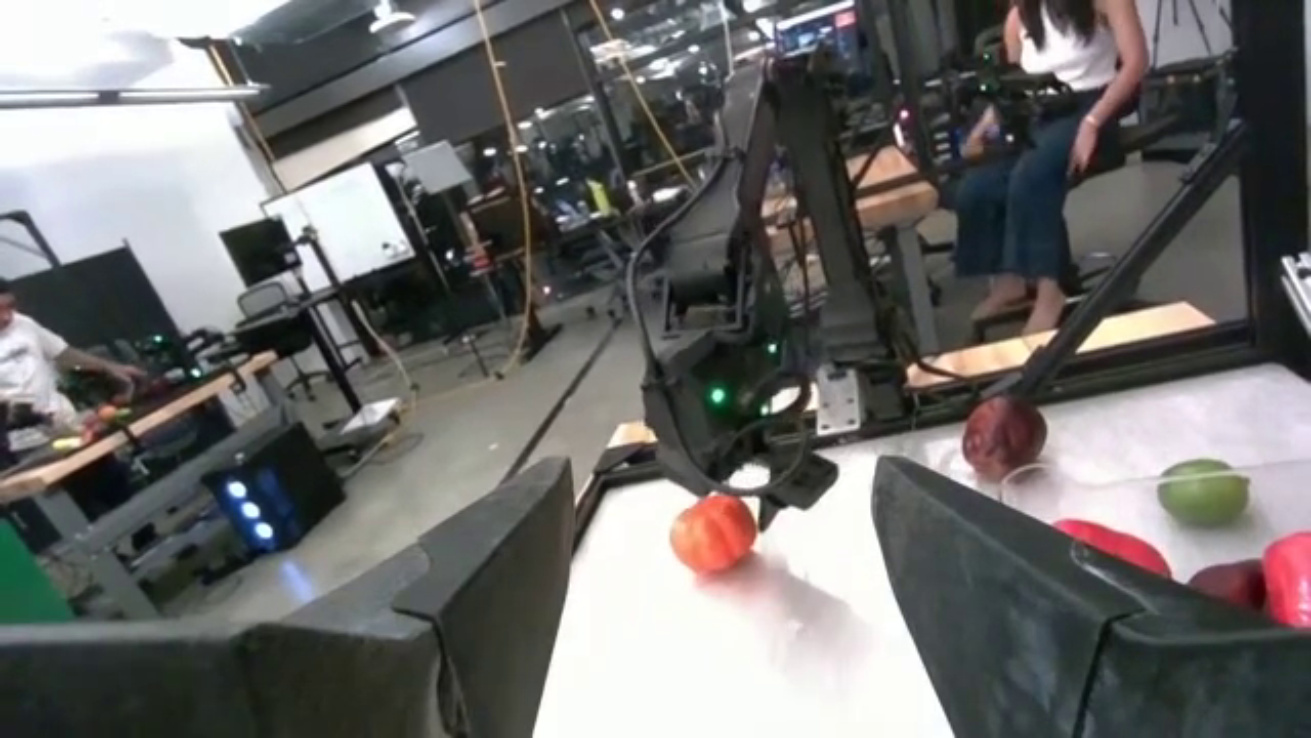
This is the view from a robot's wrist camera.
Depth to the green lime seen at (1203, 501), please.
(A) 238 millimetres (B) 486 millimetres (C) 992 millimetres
(B)
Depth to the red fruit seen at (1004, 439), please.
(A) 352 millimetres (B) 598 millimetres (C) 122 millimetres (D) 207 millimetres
(B)
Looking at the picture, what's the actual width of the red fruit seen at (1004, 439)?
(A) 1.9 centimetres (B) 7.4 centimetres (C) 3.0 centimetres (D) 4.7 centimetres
(B)
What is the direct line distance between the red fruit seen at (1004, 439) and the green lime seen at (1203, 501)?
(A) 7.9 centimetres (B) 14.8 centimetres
(B)
